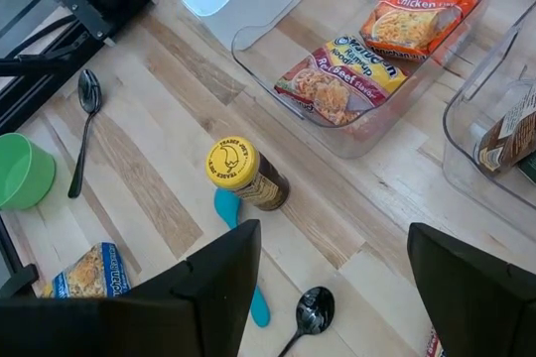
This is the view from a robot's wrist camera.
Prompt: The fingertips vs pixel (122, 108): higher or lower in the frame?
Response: The fingertips are lower in the frame.

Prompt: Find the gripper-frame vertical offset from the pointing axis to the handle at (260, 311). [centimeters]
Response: In the gripper's own frame, the vertical correction needed to align with the handle at (260, 311) is 19.6 cm down.

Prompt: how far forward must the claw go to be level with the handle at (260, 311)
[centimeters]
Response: 17.6 cm.

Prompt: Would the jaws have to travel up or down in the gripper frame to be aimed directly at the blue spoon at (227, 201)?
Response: In the tool frame, pointing straight at the blue spoon at (227, 201) requires the gripper to move down.

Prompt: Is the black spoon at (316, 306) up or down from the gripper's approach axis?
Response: To aim directly at the black spoon at (316, 306), the end effector must shift, in its own frame, down.

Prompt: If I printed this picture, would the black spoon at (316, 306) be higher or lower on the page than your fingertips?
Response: In the picture, the black spoon at (316, 306) appears lower than the fingertips.

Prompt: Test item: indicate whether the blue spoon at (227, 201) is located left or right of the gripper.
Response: That's left.

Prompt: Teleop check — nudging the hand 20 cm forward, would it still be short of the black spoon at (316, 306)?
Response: No.

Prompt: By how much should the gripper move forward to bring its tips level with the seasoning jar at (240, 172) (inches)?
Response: That'd be 6.7 in.

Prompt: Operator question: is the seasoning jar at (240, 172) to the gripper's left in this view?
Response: Yes.

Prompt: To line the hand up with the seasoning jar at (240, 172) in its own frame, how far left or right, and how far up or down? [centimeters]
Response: You'd move 6.8 cm to the left and 3.7 cm down.

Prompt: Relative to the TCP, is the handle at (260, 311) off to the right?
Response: No.

